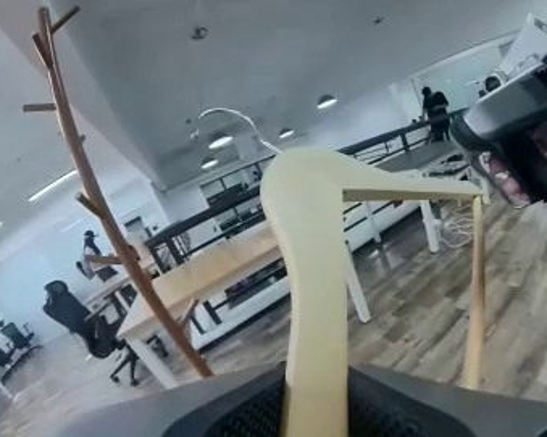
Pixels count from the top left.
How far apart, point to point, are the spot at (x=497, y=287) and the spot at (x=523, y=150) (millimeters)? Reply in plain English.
The direct distance between the spot at (x=497, y=287) and the spot at (x=523, y=150) works out to 1552 millimeters.
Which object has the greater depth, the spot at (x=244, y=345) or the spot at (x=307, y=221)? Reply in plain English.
Comparing the spot at (x=307, y=221) and the spot at (x=244, y=345), the more distant object is the spot at (x=244, y=345).
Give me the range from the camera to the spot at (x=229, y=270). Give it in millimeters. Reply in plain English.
In camera coordinates, the spot at (x=229, y=270) has a depth of 1082 millimeters.
